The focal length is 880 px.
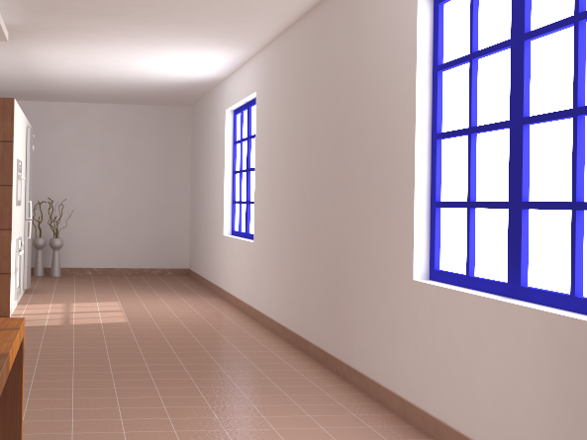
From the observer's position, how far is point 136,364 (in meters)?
5.75

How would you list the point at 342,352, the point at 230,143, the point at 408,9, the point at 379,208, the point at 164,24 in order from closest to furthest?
the point at 408,9 < the point at 379,208 < the point at 342,352 < the point at 164,24 < the point at 230,143

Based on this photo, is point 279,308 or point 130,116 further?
point 130,116

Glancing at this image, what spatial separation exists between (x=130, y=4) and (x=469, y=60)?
302cm

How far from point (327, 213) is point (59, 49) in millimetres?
3584

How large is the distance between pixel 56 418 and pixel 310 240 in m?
2.60

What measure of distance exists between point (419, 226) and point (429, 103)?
62cm

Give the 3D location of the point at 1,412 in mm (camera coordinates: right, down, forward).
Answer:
(-813, 539, 2399)

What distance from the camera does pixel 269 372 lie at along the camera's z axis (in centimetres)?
564

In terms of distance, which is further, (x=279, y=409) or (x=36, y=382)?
(x=36, y=382)

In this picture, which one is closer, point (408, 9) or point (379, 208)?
point (408, 9)

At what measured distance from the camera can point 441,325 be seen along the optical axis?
4128mm

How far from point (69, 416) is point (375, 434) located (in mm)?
1492

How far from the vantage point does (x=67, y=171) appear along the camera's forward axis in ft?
40.8

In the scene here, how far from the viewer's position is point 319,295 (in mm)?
6117

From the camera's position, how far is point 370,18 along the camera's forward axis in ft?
16.8

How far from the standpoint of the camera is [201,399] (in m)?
4.78

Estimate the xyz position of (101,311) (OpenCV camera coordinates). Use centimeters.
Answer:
(-185, 89, 838)

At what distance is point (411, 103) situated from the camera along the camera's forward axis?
451 centimetres

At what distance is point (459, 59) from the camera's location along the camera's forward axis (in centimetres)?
417

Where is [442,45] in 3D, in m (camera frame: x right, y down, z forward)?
(0.74, -0.86, 4.42)

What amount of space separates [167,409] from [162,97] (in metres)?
7.78

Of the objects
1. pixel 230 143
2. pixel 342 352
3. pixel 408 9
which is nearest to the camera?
pixel 408 9
